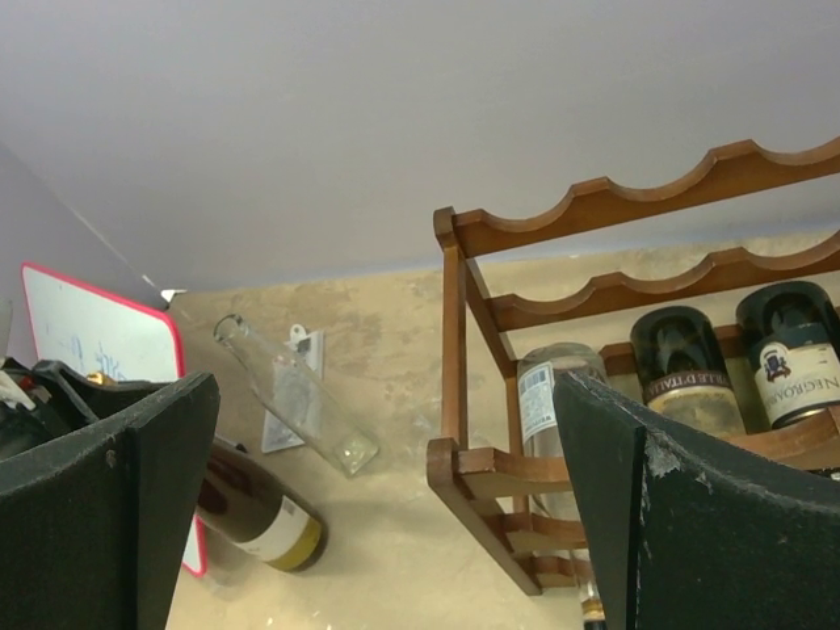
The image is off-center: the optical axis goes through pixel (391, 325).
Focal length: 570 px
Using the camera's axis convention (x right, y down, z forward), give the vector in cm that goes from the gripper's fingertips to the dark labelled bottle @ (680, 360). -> (25.8, 1.6, 35.2)
